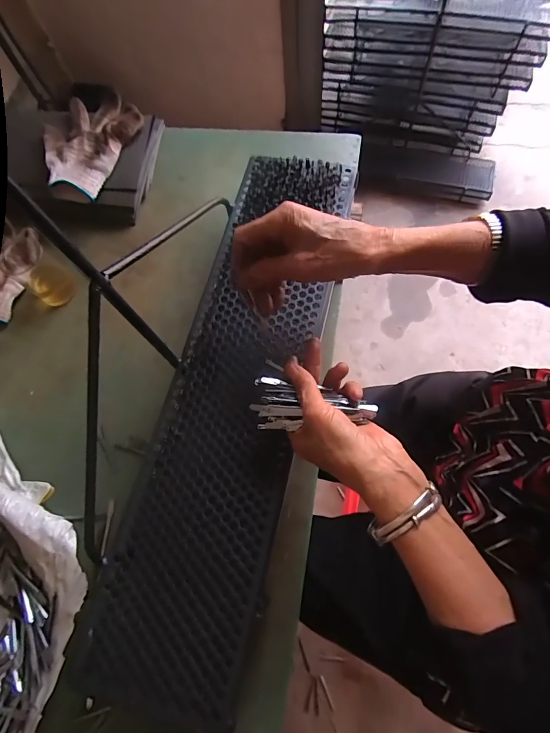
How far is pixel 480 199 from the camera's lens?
4.166ft

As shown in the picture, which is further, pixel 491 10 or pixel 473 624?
pixel 491 10

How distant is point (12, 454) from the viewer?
1.491 feet

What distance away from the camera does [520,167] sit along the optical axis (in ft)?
4.314

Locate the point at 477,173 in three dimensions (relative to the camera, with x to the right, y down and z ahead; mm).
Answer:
(693, -661, 1262)

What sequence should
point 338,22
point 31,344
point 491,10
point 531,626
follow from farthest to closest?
point 338,22, point 491,10, point 31,344, point 531,626

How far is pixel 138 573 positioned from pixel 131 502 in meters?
0.080

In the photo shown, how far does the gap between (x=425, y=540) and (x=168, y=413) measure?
325 millimetres

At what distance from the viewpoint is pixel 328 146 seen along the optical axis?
0.607 m

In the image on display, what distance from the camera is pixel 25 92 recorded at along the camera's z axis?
1021mm

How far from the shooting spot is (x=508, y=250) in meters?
0.340

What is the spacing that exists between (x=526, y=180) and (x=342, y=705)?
5.476ft

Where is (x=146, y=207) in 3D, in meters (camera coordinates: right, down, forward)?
(-0.209, -0.260, 0.603)

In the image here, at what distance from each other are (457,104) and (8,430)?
147.8 centimetres

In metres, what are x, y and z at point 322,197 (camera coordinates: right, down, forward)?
(0.059, -0.209, 0.458)

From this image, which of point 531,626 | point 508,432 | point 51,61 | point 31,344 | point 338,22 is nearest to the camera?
point 531,626

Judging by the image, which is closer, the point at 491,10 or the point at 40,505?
the point at 40,505

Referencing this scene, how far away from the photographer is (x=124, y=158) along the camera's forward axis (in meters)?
0.574

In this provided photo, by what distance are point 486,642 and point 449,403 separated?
0.851ft

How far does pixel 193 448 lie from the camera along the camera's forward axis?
461 mm

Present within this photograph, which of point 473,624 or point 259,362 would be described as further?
point 259,362

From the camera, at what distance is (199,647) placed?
398 millimetres

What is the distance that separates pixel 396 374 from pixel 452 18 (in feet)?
3.167
